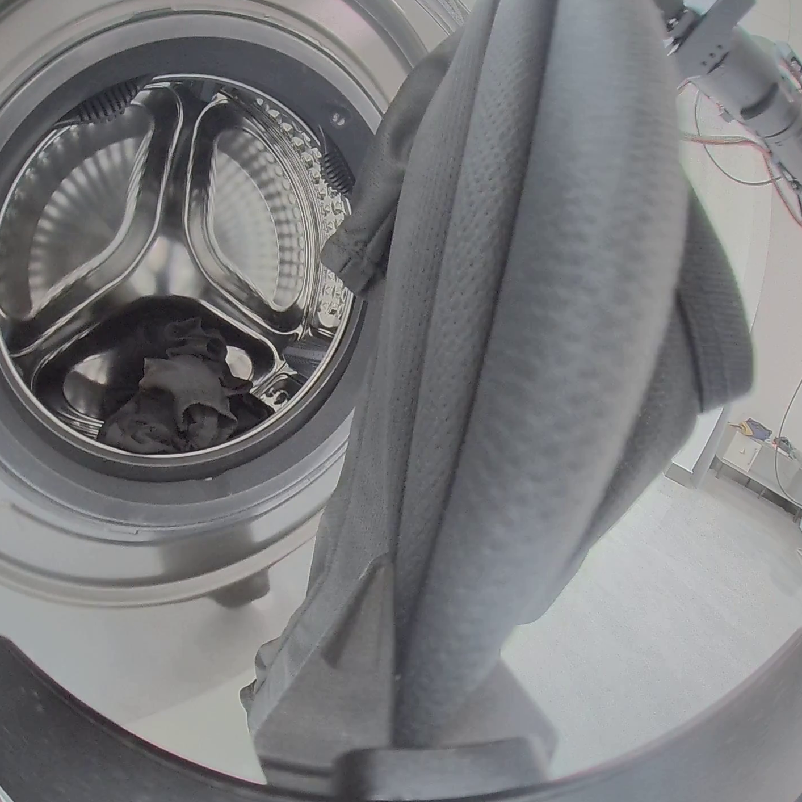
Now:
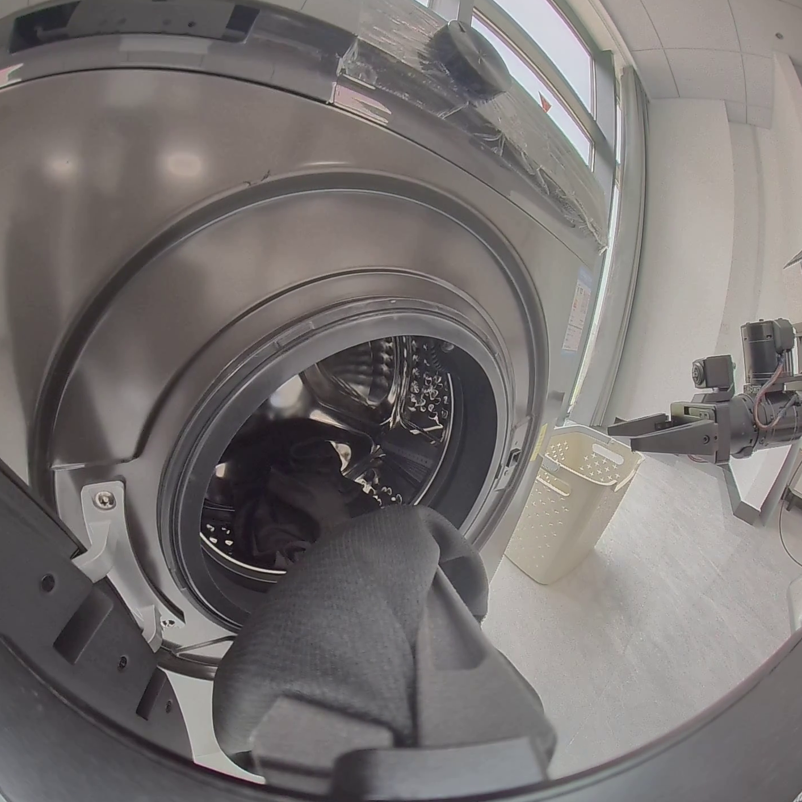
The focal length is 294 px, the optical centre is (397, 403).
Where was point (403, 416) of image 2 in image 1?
[312, 322]
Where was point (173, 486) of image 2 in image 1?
moved
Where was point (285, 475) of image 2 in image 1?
[157, 362]
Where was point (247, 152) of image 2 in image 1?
out of view
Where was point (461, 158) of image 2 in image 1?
out of view
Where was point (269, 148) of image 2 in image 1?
out of view
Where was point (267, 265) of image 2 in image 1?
out of view
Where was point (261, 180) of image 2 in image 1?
out of view
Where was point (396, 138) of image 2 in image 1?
out of view
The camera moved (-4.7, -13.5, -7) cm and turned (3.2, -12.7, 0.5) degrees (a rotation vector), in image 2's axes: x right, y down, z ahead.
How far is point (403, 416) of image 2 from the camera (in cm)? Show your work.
Same point in image 1: (312, 322)
Lens distortion: small
Corrected for the turn = (312, 322) rotated by (-3.2, 12.7, -0.5) degrees = (379, 343)
Shift in y = 343 - 416 = -73 px
Pixels from centre = 343 - 403 = -60 px
Depth = (focal length * move down - pixels from centre * move ahead) / shift = (294 * (-13.5) - (-60) * (-7)) / (-73) = (-3969 - 420) / (-73) = -4389 / (-73) = 60.1 cm
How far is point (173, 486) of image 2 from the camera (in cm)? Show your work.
Same point in image 1: it moved, so can't triangulate
Depth ~ 12.3 cm
